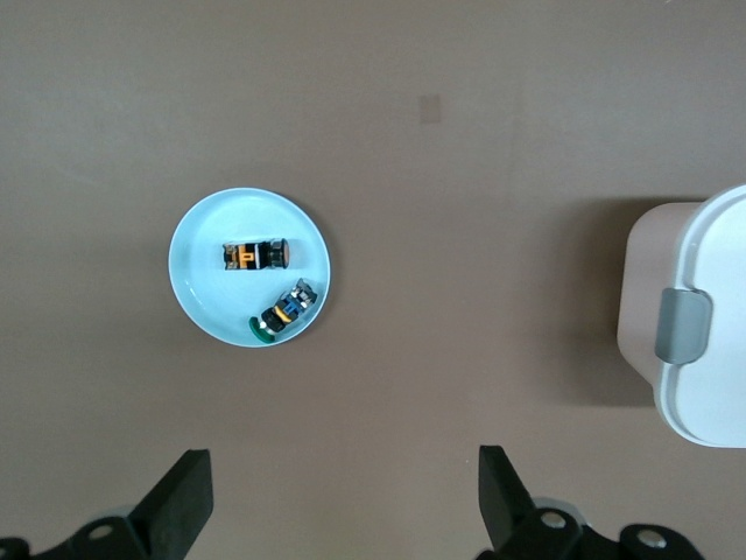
- From the camera's perspective on the wrist, up or down to point at the orange switch at (254, 253)?
= up
- How big is the gap between the gripper tips and the green cap at (282, 314) (centimetres)? Round it.
= 36
- If I want the jaws centered on the light blue plate at (201, 285) vertically in the wrist view, how far up or down do I go (centimetres)? Round it. Positive means down.
= -3
- How far forward must the end effector still travel before its fingertips come level with the white lidded container at (704, 385) (centimetres)? Round it.
= 22
- How far should the hand move laterally to line up with the orange switch at (254, 253) (centimetres)? Round it. Positive means left.
= 12
- Quick one: depth of the orange switch at (254, 253) (centimetres)? Round it.
= 49
- Is the light blue plate at (201, 285) found on the right side of the jaws from the camera's view?
= no
- Where along the depth axis is the light blue plate at (201, 285), counting from the camera (centimetres)? Round it.
= 53
